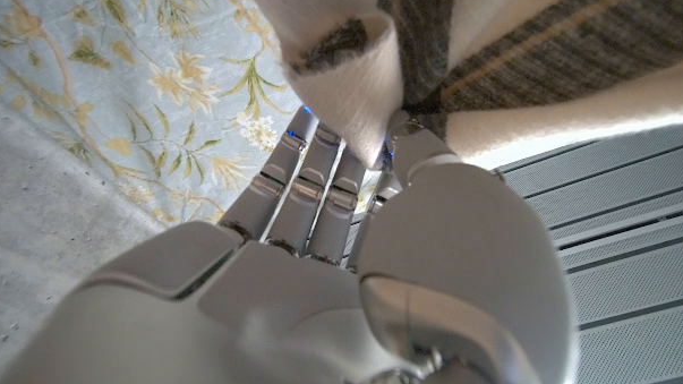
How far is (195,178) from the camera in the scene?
0.580 metres

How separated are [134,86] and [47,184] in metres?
0.262

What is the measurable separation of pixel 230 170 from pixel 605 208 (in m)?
1.648

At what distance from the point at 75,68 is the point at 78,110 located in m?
0.076

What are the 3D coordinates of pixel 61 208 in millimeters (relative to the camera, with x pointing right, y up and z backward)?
(-547, -31, -491)

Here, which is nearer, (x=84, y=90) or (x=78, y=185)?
(x=84, y=90)

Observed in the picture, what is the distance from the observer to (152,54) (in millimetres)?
408

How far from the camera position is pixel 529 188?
4.509ft

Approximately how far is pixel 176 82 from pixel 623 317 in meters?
1.570

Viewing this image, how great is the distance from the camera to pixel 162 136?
50.2cm

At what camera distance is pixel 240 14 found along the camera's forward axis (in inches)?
15.29

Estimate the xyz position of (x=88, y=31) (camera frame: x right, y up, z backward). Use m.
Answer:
(-0.375, 0.221, -0.380)

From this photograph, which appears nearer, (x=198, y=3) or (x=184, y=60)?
(x=198, y=3)

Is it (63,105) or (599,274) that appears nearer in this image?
(63,105)

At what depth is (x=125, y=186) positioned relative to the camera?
571 millimetres

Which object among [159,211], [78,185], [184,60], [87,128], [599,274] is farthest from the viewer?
[599,274]

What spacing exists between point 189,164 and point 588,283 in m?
1.506

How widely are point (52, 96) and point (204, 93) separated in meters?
0.244

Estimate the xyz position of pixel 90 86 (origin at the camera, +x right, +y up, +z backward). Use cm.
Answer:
(-42.5, 16.4, -43.0)

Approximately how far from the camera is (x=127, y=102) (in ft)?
1.483

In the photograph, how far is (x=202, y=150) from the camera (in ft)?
1.748

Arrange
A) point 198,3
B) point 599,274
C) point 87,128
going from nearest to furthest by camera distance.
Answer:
point 198,3, point 87,128, point 599,274

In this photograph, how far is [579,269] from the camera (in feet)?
3.586
